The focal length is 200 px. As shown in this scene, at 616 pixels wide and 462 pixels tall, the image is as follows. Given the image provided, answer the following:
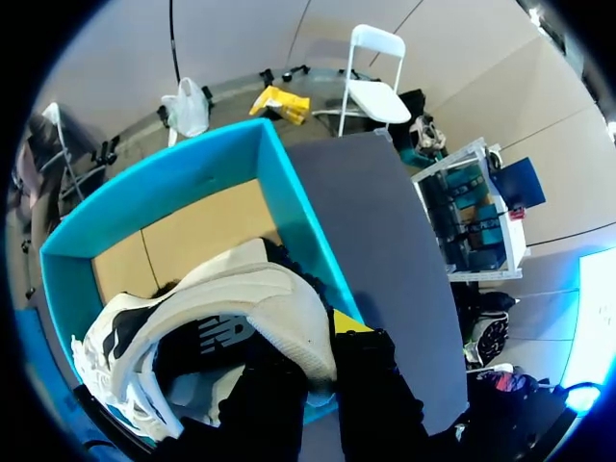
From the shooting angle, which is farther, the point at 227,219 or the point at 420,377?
the point at 420,377

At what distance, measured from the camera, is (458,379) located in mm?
392

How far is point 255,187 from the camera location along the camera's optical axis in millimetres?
296

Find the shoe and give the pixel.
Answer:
[221, 331]

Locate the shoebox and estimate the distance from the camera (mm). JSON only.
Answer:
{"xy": [163, 192], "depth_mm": 189}

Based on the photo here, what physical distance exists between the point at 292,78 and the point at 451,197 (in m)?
1.549

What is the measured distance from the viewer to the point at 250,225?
0.286 meters

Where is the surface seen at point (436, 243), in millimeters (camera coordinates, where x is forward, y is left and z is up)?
(418, -266, -17)

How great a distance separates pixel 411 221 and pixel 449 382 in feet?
1.585

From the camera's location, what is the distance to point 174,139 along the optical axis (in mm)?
936

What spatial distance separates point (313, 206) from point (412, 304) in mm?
273

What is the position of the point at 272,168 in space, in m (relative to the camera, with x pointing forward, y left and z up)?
(0.205, 0.053, 0.073)

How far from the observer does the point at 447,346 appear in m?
0.386

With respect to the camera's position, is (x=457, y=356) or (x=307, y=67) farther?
(x=307, y=67)

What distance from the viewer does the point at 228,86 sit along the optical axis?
1.068 meters

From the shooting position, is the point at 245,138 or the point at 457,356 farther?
the point at 457,356

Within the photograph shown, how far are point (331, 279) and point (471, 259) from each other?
1.281 meters

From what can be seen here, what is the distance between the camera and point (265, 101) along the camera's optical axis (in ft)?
3.226

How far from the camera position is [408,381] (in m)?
0.334
